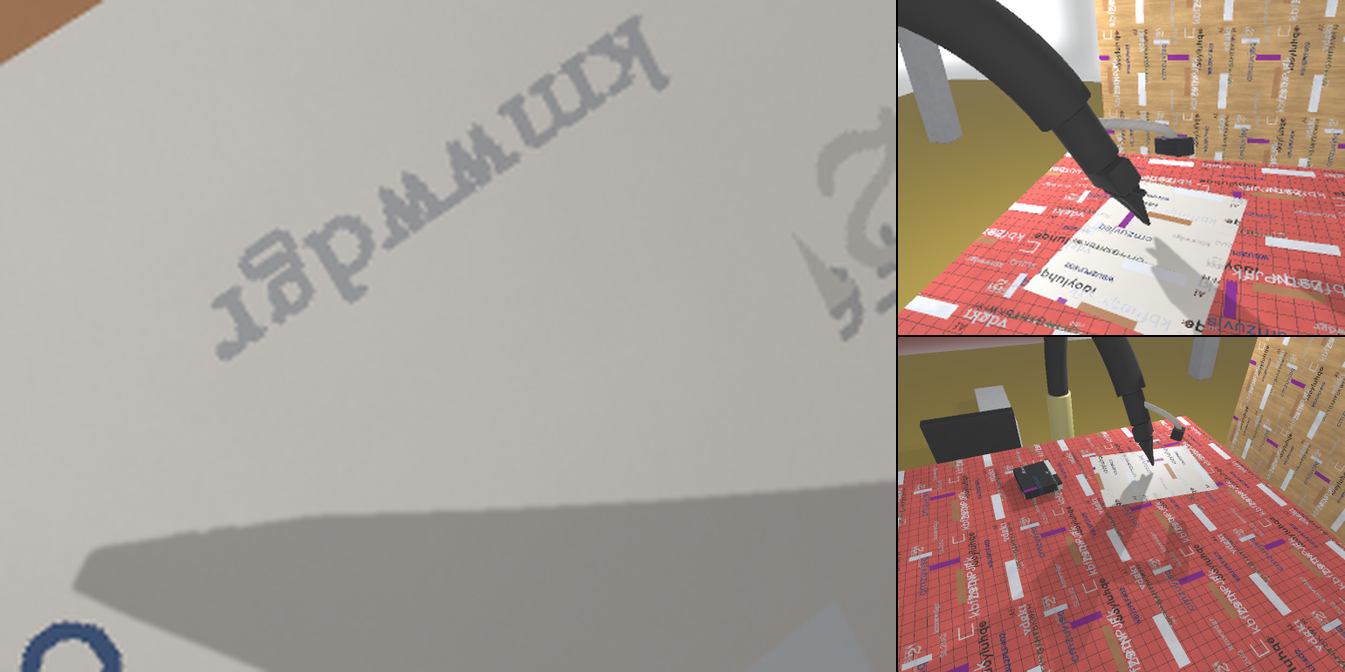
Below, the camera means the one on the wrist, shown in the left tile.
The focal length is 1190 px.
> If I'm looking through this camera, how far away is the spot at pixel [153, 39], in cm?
about 10.2 centimeters
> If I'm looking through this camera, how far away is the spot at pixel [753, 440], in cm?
about 13.7 centimeters
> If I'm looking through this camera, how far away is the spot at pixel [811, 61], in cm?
about 13.1 centimeters
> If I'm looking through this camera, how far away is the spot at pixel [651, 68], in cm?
about 12.3 centimeters
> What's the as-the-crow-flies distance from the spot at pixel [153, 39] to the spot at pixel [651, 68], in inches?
about 2.0 inches
